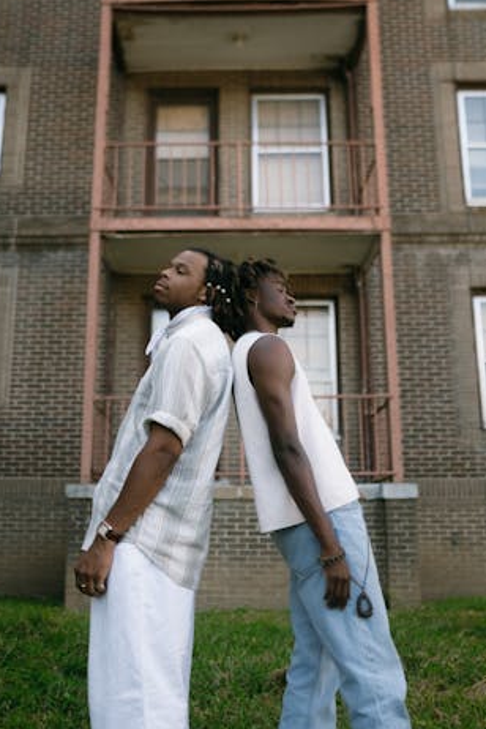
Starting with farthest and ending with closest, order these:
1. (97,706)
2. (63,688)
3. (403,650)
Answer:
(403,650) > (63,688) > (97,706)

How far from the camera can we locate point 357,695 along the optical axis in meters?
2.62

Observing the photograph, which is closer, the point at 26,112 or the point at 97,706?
the point at 97,706

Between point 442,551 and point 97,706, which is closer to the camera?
point 97,706

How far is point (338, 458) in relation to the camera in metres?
2.86

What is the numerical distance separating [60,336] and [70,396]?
0.83m

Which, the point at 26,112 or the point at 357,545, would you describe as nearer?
the point at 357,545

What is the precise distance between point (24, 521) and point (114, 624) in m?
8.16

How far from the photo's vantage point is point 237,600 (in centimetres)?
898

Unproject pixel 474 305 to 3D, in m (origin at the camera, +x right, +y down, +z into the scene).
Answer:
(3.10, -0.80, 11.04)

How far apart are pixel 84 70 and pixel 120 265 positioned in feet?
9.93

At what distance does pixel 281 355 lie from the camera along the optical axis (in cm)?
283

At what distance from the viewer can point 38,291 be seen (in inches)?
430

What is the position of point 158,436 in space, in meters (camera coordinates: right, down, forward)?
(-0.28, 0.23, 2.66)

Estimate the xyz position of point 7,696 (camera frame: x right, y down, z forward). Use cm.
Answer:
(-133, 186, 466)

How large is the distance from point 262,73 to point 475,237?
13.0 ft

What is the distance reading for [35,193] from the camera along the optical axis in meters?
11.2

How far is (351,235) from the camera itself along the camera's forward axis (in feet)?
33.3

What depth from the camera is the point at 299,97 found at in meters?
12.0

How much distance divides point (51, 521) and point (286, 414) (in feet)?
26.7

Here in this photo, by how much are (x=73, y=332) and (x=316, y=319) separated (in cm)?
337

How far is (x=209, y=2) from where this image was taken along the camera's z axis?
10.5 metres

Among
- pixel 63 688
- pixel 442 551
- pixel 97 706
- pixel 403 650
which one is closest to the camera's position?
pixel 97 706
